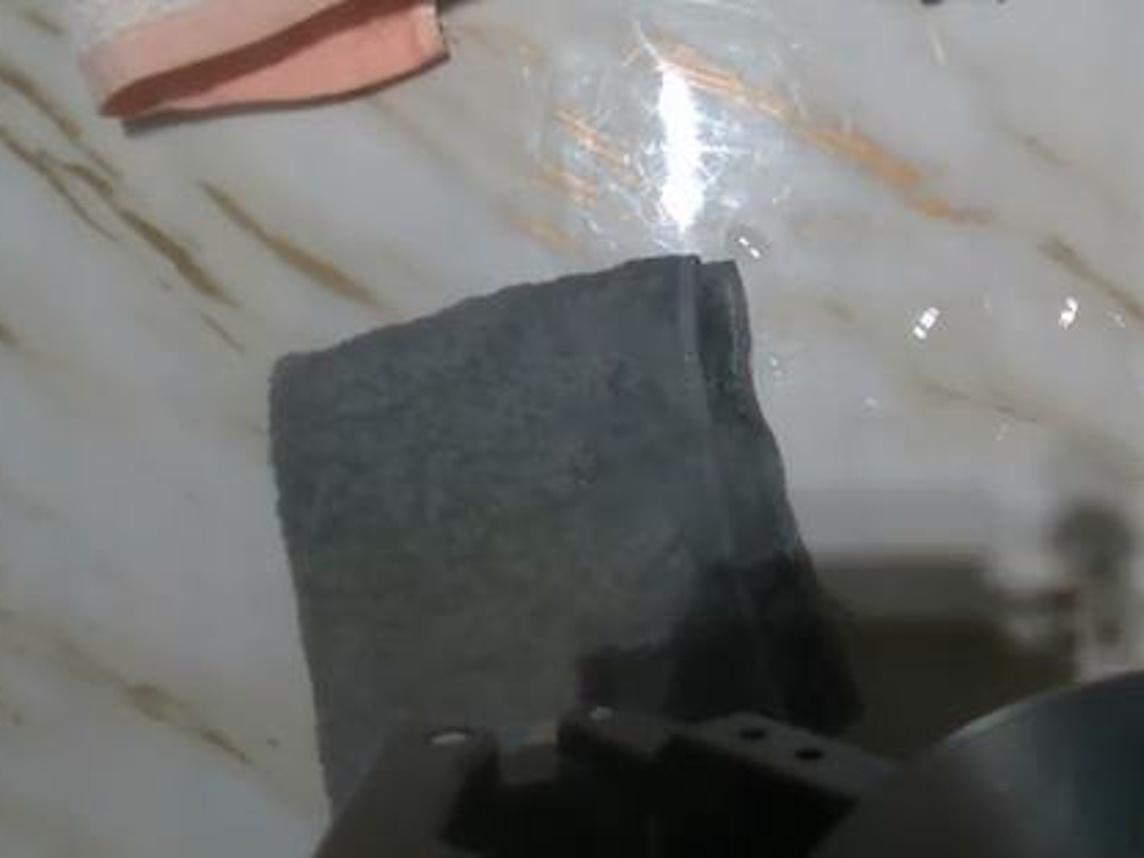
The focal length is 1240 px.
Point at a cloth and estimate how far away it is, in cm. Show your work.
Pixel: (548, 556)
Edges: (292, 569), (783, 489)
Apparent size = sqrt((783 - 292)^2 + (569 - 489)^2) = 497 px
True size: about 16.0 cm
Distance = focal length * true size / apparent size = 1240 * 16.0 / 497 = 39.9 cm
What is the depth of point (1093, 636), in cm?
43.3
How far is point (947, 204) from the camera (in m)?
0.428
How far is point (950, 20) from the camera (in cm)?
42.6
